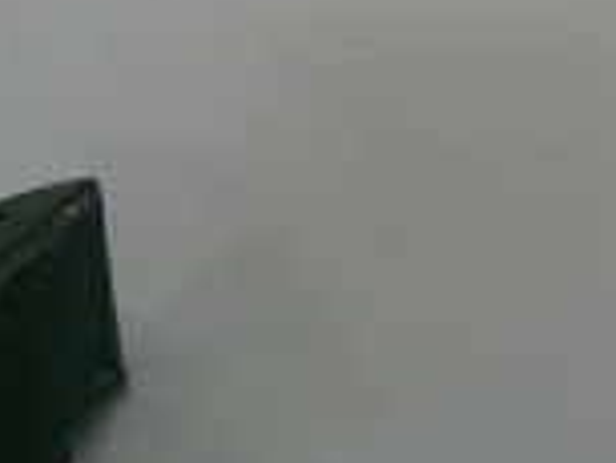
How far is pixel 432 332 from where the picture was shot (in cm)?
10.4

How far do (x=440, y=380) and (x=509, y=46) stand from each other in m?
0.052

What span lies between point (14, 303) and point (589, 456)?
60mm

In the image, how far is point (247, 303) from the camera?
4.31 inches

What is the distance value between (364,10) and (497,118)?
29 millimetres

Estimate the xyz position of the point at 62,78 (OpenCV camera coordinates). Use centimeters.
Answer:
(-3.5, -2.2, 13.3)

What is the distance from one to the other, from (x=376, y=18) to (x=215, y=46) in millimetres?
24

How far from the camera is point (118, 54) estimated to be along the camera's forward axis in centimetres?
13.4

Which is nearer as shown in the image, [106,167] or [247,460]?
[247,460]

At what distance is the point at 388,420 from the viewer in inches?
3.93

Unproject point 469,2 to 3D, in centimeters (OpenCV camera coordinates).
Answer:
(2.5, -3.5, 12.9)

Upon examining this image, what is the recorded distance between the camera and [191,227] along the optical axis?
0.381ft

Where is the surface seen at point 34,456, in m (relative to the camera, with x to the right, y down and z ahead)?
(-0.022, 0.018, 0.079)

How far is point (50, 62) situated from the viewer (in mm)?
134

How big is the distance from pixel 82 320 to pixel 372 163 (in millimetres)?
46

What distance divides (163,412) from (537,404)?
4.2 cm

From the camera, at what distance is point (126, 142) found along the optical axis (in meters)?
0.125

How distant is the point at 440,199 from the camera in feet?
0.370

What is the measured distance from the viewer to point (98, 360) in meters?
0.094

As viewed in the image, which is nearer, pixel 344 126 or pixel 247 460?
pixel 247 460
